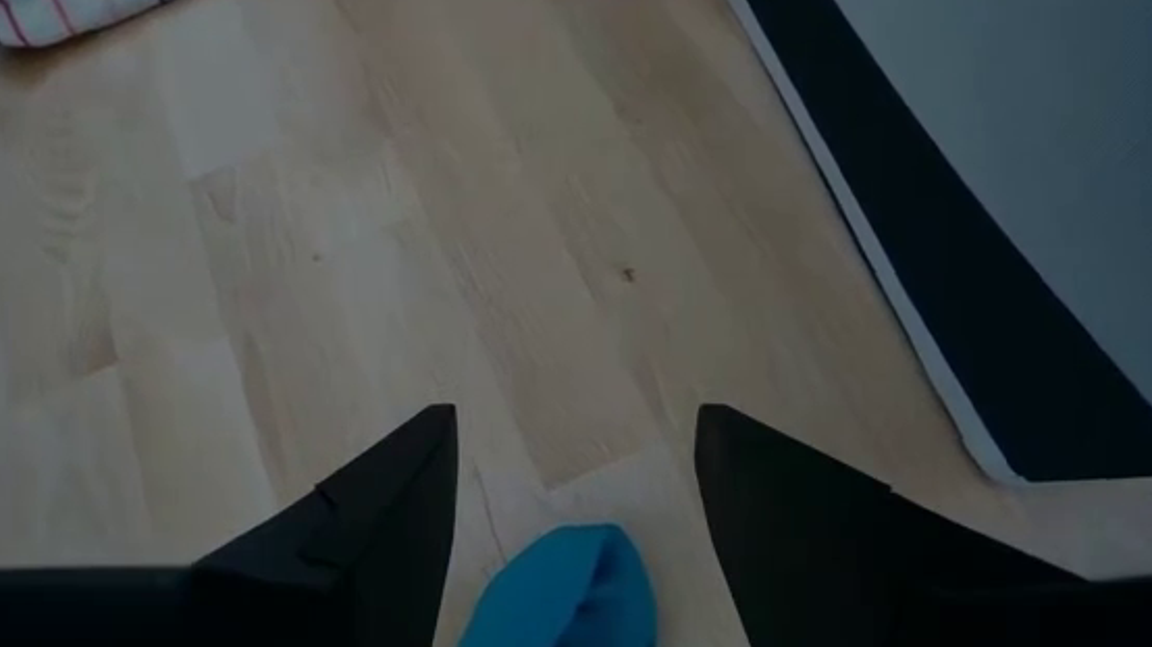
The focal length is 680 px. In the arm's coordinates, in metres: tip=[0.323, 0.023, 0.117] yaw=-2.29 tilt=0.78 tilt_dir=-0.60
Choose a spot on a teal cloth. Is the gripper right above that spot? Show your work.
Teal cloth: pixel (550, 606)
Spot straight below the gripper: (585, 518)
Offset right in the image: about -0.010 m
Offset up in the image: about -0.025 m
Image right, in the arm's axes = (cos(yaw), sin(yaw)) = (cos(-2.29), sin(-2.29)) = (-0.659, -0.752)
Image up, in the arm's axes = (-sin(yaw), cos(yaw)) = (0.752, -0.659)
Move = offset right * image right + offset up * image up = -0.010 * (-0.659, -0.752) + (-0.025) * (0.752, -0.659) = (-0.012, 0.024) m
New position = tip + move = (0.323, 0.023) + (-0.012, 0.024) = (0.311, 0.047) m
Length of the move = sqrt((-0.012)^2 + 0.024^2) = 0.027 m
Lined up (within 0.02 m)? 0.027 >= 0.02, so no
